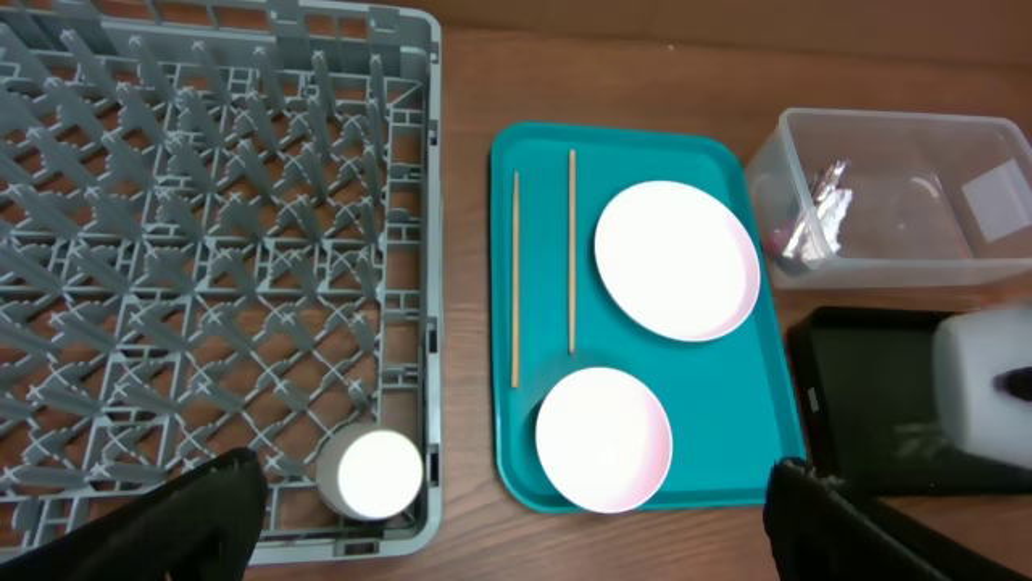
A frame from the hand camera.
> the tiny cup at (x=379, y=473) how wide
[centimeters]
Best guess: 7.6 centimeters.
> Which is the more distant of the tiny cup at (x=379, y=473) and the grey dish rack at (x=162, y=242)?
The grey dish rack lies farther out.
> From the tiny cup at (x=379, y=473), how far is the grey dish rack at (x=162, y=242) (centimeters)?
About 31.1 centimeters.
